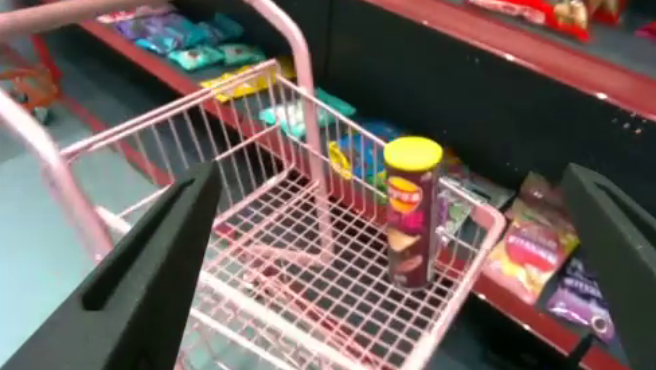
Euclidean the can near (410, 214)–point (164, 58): 99 centimeters
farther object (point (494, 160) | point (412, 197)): Point (494, 160)
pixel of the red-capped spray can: Red-capped spray can not visible
